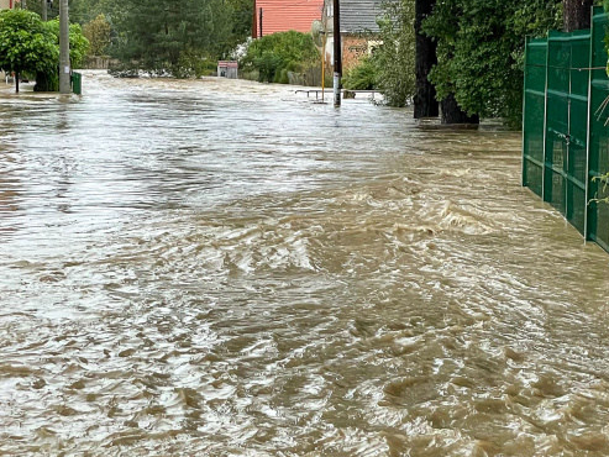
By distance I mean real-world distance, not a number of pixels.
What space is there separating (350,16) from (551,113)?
59.4 metres

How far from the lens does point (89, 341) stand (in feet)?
23.0

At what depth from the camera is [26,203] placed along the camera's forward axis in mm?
13187

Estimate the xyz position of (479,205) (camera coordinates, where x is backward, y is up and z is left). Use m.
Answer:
(-13.43, 0.23, -1.73)

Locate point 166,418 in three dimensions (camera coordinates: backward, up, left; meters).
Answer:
(-5.65, -0.80, 0.58)

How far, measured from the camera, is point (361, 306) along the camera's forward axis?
26.6ft

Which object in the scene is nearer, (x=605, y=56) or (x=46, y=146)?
(x=605, y=56)

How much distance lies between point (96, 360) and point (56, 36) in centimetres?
4499

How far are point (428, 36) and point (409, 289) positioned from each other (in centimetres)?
2242

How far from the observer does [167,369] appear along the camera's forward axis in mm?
6482

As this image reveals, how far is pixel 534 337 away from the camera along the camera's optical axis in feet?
24.0

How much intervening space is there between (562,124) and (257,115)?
21.9m

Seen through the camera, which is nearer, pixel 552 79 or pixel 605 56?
pixel 605 56

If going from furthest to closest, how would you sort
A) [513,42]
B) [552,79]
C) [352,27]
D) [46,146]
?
[352,27] > [513,42] > [46,146] > [552,79]

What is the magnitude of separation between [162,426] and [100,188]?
30.9ft

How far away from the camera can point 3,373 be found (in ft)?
20.6

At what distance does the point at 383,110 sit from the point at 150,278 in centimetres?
2955

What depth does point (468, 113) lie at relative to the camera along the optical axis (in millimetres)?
27746

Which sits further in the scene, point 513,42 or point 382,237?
point 513,42

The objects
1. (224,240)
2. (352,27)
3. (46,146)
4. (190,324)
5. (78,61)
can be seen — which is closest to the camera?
(190,324)

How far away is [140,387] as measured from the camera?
613cm

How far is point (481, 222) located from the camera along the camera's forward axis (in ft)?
39.3

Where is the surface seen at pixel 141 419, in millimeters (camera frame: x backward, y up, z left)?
(-5619, -803, 685)
